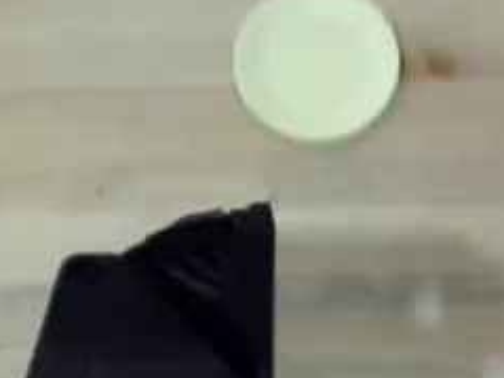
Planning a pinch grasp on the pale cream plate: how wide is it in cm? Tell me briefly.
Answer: 12.1 centimetres
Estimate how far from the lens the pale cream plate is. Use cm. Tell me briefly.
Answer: Estimated at 54.1 centimetres.
